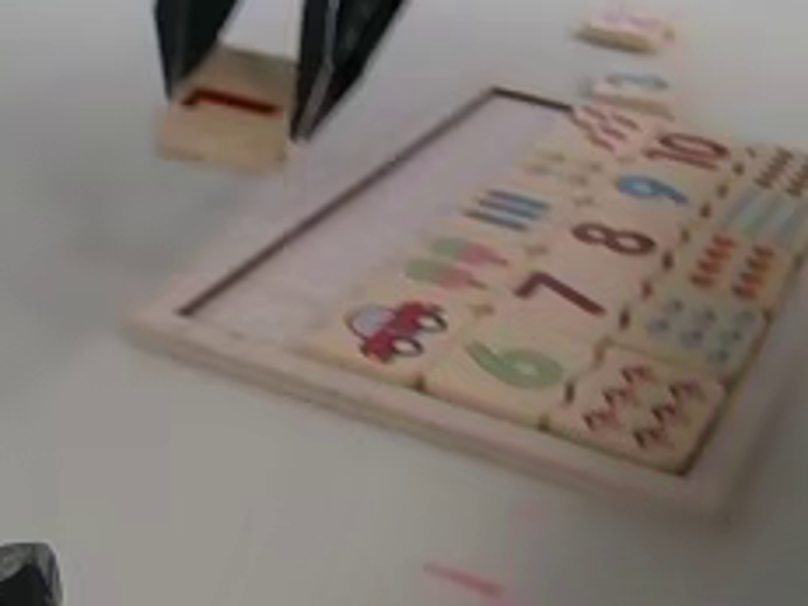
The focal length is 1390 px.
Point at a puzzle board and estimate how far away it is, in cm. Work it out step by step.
Pixel: (571, 292)
Edge pixels: (290, 210), (800, 349)
Apparent size = √((800 - 290)² + (349 - 210)²) = 529 px
Real size ≈ 12.6 cm
Distance = focal length × real size / apparent size = 1390 × 12.6 / 529 = 33.1 cm
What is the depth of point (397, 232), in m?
0.334
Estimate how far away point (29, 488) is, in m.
0.238
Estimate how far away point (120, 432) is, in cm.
25.5
